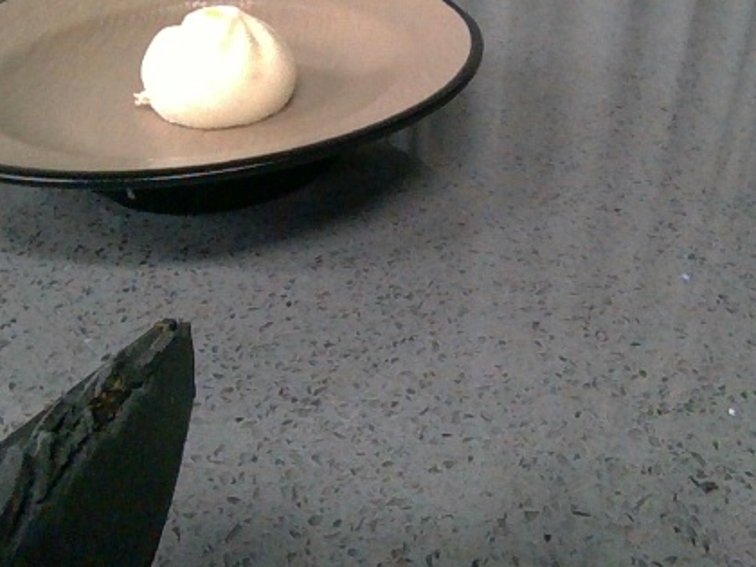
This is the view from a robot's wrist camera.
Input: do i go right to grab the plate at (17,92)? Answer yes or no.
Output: No
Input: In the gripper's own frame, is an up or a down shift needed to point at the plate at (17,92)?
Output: Down
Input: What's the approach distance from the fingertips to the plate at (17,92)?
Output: Approximately 18.6cm
